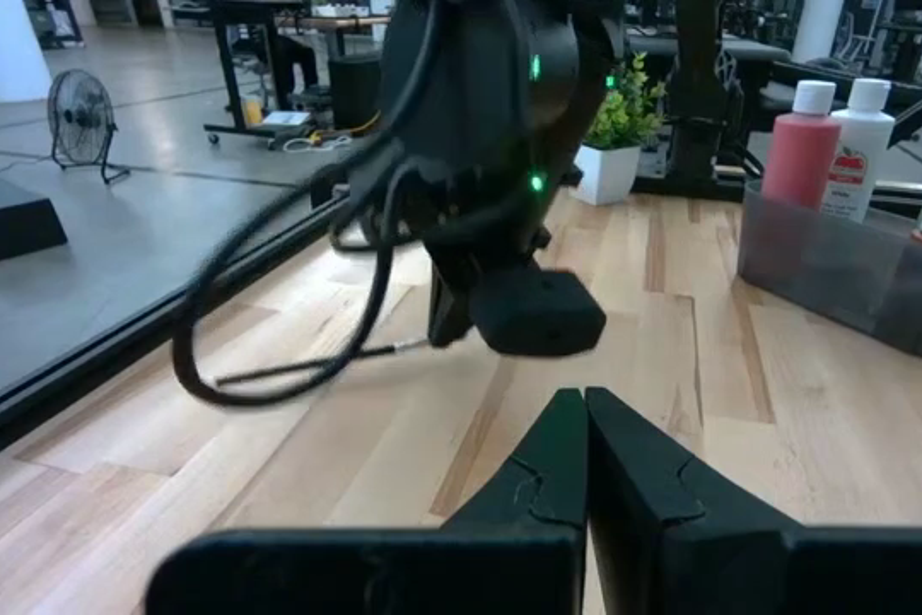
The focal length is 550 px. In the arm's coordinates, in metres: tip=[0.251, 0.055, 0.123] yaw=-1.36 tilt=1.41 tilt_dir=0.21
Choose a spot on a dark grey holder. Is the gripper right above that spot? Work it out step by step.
Dark grey holder: pixel (921, 296)
Where the gripper would land: below the image
Gap right in the image ≈ 0.263 m
Gap up in the image ≈ 0.254 m
Image right, in the arm's axes = (cos(yaw), sin(yaw)) = (cos(-1.36), sin(-1.36)) = (0.209, -0.978)
Image up, in the arm's axes = (-sin(yaw), cos(yaw)) = (0.978, 0.209)
Move = gap right × image right + gap up × image up = 0.263 × (0.209, -0.978) + 0.254 × (0.978, 0.209) = (0.303, -0.204) m
New position = tip + move = (0.251, 0.055) + (0.303, -0.204) = (0.554, -0.149) m
Length of the move = √(0.303² + (-0.204)²) = 0.365 m
Lined up (within 0.02 m)? 0.365 ≥ 0.02, so no
